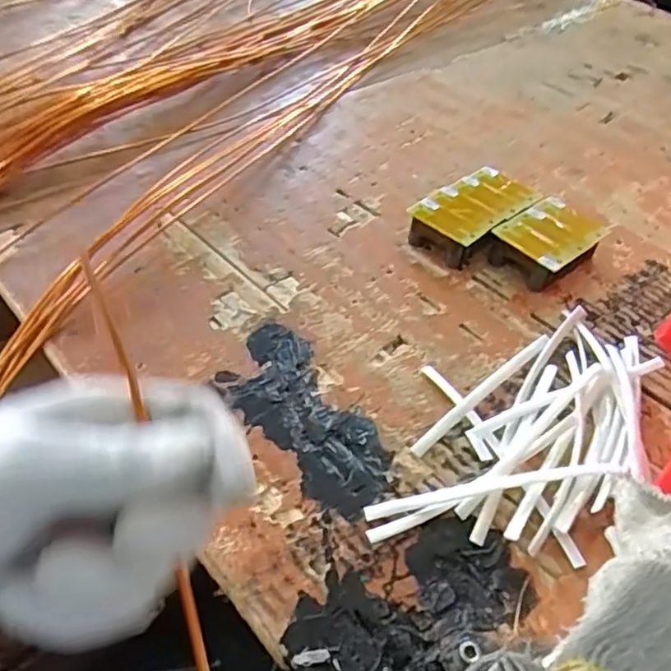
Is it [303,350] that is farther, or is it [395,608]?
[303,350]

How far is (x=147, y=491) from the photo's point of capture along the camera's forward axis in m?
0.227

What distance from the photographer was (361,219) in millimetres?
626

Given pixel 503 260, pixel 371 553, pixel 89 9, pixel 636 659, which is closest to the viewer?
pixel 636 659

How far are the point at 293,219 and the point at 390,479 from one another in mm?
302

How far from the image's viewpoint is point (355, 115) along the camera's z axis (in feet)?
2.550

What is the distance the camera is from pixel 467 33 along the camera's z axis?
100.4 cm

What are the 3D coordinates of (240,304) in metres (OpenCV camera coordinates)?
(-0.081, -0.026, 0.524)

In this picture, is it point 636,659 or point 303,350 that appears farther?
point 303,350

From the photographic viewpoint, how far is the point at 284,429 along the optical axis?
0.436m

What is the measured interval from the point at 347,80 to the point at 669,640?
0.773 m

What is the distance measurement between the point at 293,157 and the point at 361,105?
0.168 meters

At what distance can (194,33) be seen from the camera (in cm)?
91.7

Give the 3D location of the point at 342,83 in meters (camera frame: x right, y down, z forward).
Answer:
(0.009, -0.342, 0.836)

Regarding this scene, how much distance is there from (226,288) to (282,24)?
60.2cm

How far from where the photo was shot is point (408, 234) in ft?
1.995

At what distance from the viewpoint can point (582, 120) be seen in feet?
2.696

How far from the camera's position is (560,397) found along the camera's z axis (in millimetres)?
452

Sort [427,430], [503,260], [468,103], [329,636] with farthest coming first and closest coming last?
[468,103]
[503,260]
[427,430]
[329,636]

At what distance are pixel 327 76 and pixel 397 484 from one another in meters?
0.634

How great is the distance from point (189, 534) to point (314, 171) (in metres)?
0.524

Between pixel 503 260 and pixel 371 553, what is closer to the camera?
pixel 371 553

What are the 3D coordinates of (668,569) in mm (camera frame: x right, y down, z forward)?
(143, 101, 266)
